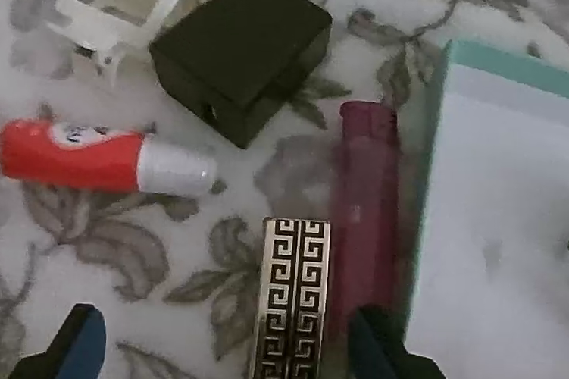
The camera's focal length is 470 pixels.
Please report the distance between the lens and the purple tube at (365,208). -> 0.144 m
